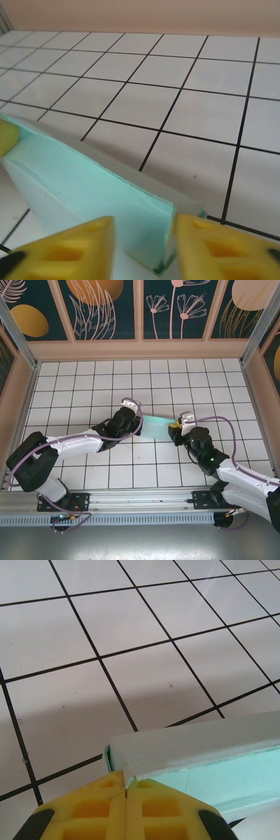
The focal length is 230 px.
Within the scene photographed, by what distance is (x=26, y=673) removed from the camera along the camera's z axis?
0.714 ft

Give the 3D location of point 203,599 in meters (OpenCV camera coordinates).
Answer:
(0.095, -0.152, 0.356)

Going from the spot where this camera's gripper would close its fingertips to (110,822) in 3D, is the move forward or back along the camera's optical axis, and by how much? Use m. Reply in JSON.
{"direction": "back", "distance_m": 0.036}

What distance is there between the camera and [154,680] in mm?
258

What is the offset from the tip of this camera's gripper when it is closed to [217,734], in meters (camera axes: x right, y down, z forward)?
(0.043, -0.018, 0.018)

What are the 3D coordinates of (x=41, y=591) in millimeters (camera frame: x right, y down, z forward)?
(-121, -134, 273)

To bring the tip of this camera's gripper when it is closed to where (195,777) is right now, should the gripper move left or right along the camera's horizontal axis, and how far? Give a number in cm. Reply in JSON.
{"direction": "right", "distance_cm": 3.0}

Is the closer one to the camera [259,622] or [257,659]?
[257,659]

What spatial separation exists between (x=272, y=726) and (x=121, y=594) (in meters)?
0.26

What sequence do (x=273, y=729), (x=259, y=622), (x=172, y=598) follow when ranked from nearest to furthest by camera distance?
(x=273, y=729) → (x=172, y=598) → (x=259, y=622)

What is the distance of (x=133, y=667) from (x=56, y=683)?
0.09 m

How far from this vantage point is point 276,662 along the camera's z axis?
1.093ft

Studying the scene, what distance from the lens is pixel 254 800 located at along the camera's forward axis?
11.0 cm

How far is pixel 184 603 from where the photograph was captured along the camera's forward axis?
33.9 centimetres

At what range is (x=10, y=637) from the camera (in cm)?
23.1

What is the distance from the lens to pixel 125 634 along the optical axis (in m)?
0.28

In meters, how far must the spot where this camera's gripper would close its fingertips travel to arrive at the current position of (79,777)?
0.11

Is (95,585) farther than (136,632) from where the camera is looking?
Yes

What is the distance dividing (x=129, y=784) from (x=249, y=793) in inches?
2.46

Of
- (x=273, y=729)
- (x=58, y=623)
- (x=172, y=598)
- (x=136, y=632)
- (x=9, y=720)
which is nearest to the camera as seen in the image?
(x=273, y=729)

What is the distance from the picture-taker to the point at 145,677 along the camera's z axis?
0.841ft

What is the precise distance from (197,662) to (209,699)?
5.2cm

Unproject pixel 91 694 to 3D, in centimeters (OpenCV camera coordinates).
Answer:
(-4.8, -0.6, 22.8)

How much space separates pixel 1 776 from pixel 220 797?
159mm

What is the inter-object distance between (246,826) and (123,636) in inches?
9.01

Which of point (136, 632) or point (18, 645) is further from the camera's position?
point (136, 632)

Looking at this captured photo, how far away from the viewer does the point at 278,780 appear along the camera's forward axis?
0.12 meters
